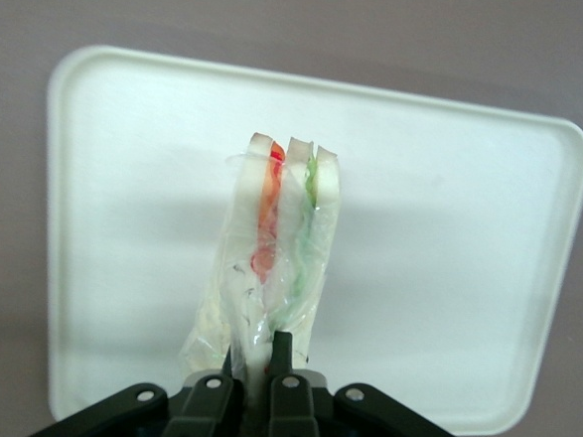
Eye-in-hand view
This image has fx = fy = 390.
What's the distance to the spot at pixel (492, 34) from the camera position, in cm? Leave out the unit.
27.7
Between the spot at pixel (394, 119) and the spot at pixel (39, 271), what's the distance, in cm? Leave out the unit.
26.5
Determine whether the spot at pixel (91, 73) or the spot at pixel (500, 159) is closer to the camera.
spot at pixel (91, 73)
Length of the straight line joining the spot at pixel (91, 73) and the spot at pixel (500, 159), in cm? Leave out the unit.
29.1
How far does the spot at pixel (492, 34) sit from the spot at pixel (238, 183), in cm? Leave out the unit.
22.5
In terms of distance from the camera, by what margin does the spot at pixel (394, 119) exceed the spot at pixel (238, 183), in cm? Leave out the unit.
9.6
